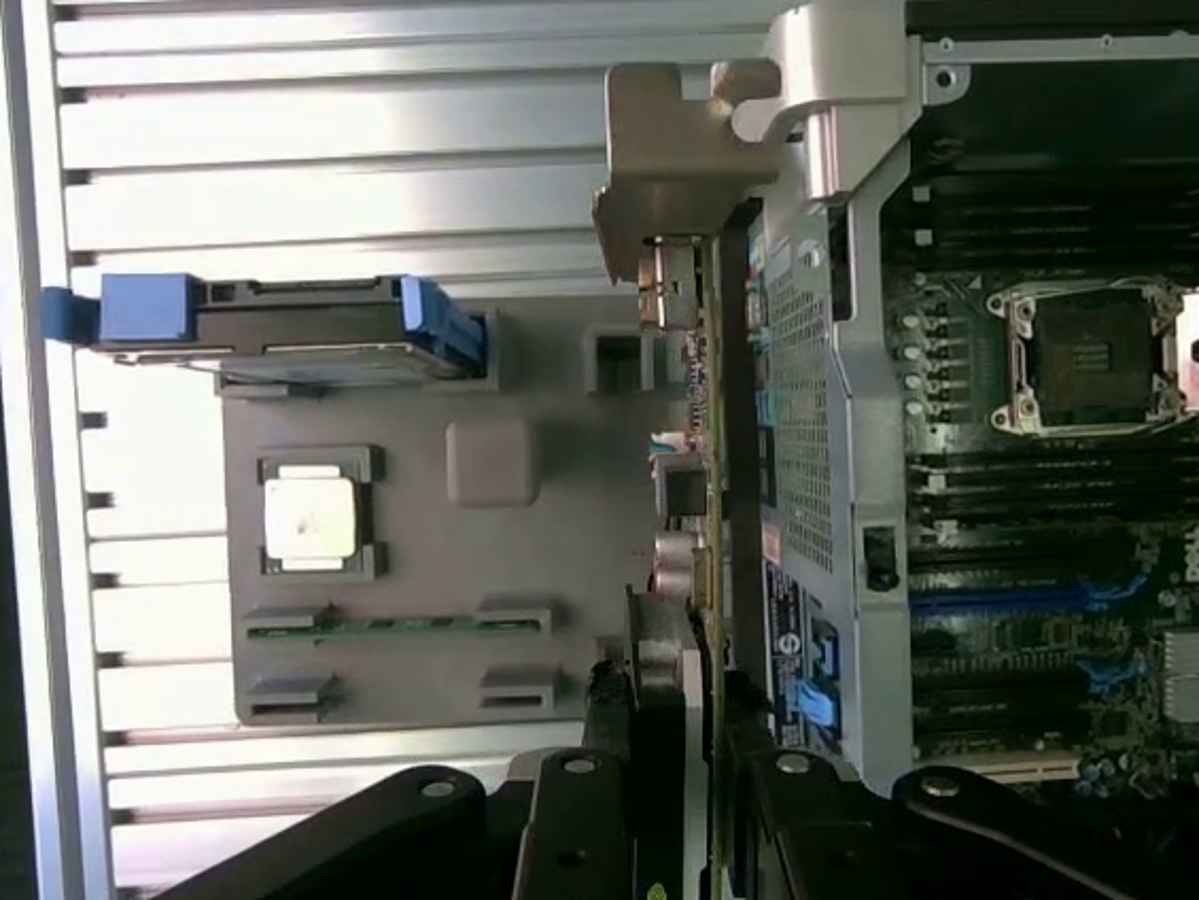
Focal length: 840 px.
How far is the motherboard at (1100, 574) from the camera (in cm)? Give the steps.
Physical size ≈ 30.4 cm
Endpoints: (1100, 175), (1100, 794)
Size in the image = 794 - 175 = 619 px
Depth = focal length × physical size / size in the image = 840 × 30.4 / 619 = 41.3 cm
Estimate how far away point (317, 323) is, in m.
0.261
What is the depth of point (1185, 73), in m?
0.272
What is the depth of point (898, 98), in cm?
25.1
